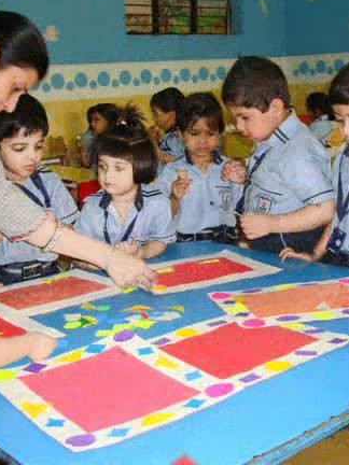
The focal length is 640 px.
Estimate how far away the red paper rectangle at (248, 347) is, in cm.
123.9
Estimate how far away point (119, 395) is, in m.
1.087
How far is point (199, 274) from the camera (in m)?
1.820
